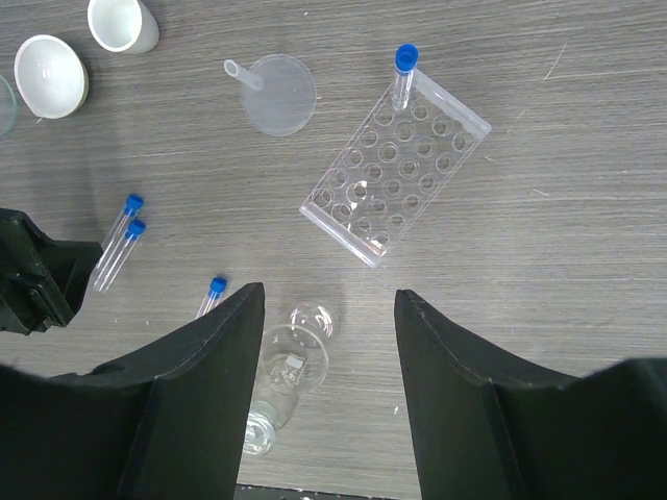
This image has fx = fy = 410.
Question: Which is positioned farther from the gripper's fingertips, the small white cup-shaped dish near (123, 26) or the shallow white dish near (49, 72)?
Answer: shallow white dish

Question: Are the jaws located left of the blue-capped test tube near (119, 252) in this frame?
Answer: No.

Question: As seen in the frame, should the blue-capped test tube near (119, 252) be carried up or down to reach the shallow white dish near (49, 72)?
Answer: up

